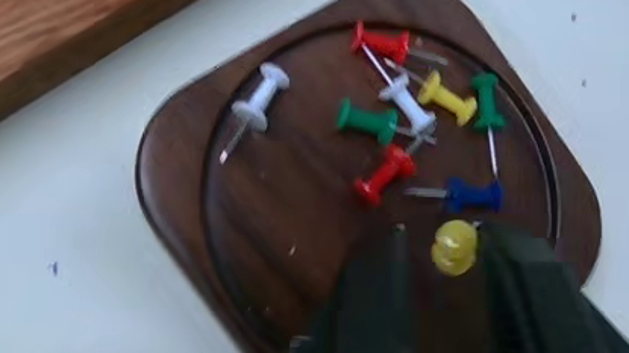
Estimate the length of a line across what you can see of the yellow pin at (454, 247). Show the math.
True size ≈ 1.1 cm
Endpoints: (454, 220), (454, 276)
Size in the image = 276 − 220 = 56 px
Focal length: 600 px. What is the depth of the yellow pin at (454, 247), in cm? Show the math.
Depth = focal length × true size / size in the image = 600 × 1.1 / 56 = 11.8 cm
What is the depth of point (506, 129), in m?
0.147
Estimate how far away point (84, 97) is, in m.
0.128
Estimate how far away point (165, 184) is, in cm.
11.9
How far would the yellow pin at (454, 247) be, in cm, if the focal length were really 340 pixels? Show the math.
Depth = focal length × true size / size in the image = 340 × 1.1 / 56 = 6.7 cm
